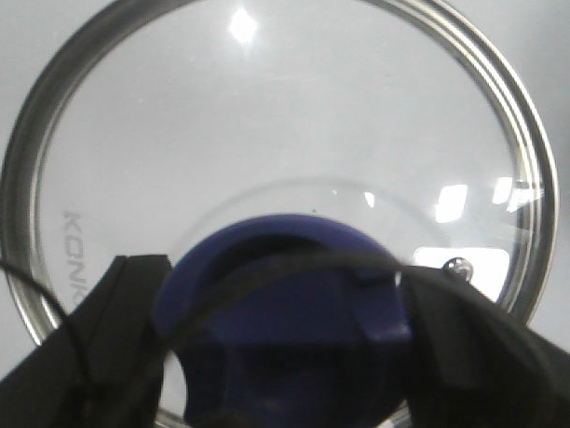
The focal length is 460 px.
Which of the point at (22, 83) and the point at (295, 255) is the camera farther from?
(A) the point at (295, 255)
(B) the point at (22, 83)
B
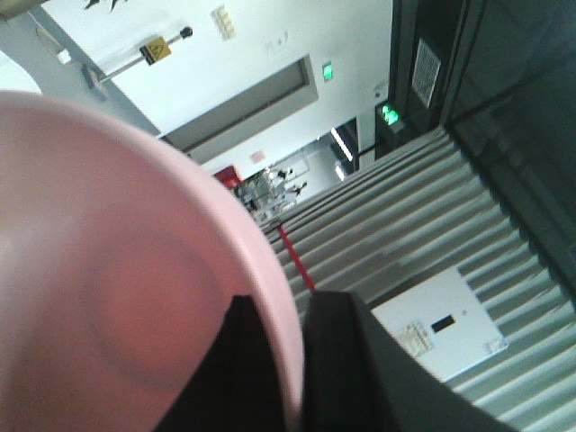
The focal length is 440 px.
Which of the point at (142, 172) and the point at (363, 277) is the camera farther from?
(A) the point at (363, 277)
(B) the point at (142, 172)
A
